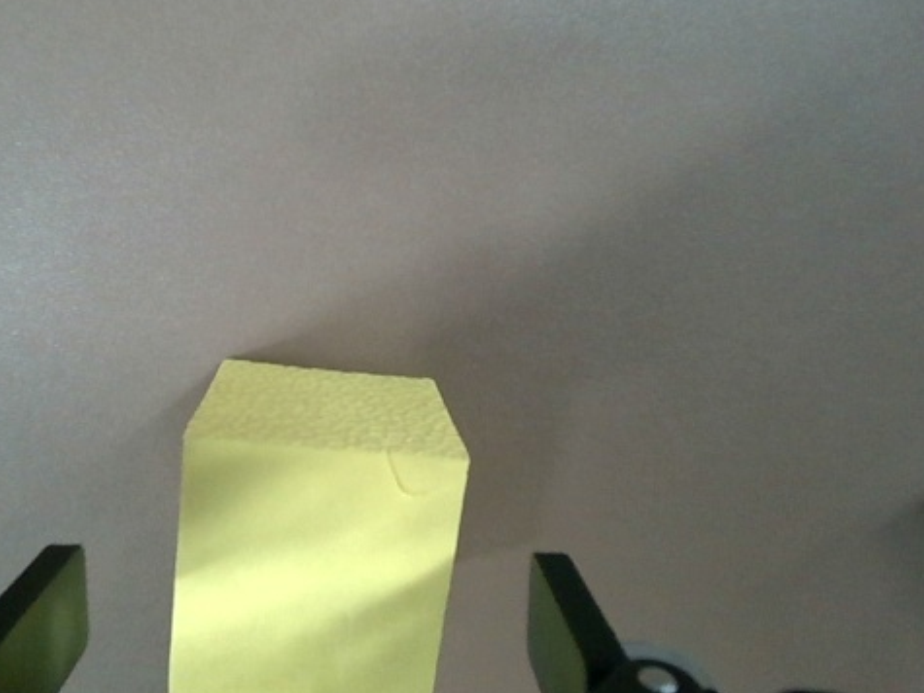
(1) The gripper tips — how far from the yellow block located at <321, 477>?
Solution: 2.8 centimeters.
